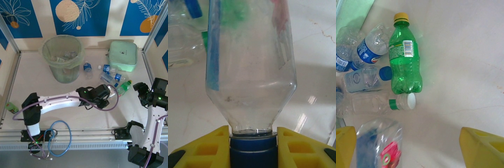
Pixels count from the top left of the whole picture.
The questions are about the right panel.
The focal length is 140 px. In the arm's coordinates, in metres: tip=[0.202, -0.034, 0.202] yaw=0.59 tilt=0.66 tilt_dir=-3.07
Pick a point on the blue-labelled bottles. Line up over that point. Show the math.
Blue-labelled bottles: pixel (366, 52)
Where the gripper would land: (466, 89)
Gap right in the image ≈ -0.203 m
Gap up in the image ≈ 0.069 m
Image right, in the arm's axes = (cos(yaw), sin(yaw)) = (cos(0.59), sin(0.59)) = (0.831, 0.556)
Image up, in the arm's axes = (-sin(yaw), cos(yaw)) = (-0.556, 0.831)
Move = gap right * image right + gap up * image up = -0.203 * (0.831, 0.556) + 0.069 * (-0.556, 0.831) = (-0.207, -0.056) m
Target = tip + move = (0.202, -0.034) + (-0.207, -0.056) = (-0.005, -0.090) m
Distance to move = sqrt((-0.207)^2 + (-0.056)^2) = 0.214 m
Lined up before moving (within 0.02 m)? 0.214 >= 0.02, so no
